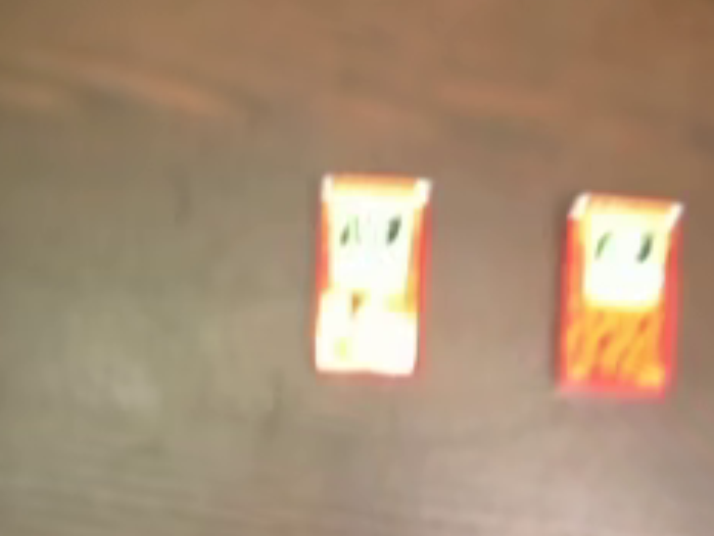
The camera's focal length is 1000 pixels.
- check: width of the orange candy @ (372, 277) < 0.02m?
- no
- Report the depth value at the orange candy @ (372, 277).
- Somewhere near 34.5cm.
